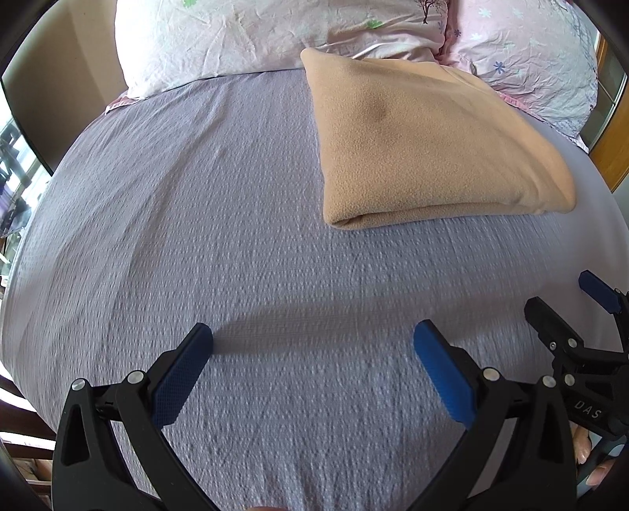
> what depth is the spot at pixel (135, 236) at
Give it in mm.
~139 millimeters
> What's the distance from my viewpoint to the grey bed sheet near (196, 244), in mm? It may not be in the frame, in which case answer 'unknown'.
~134 millimeters
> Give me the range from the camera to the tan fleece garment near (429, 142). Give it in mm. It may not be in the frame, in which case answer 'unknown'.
~115 millimeters
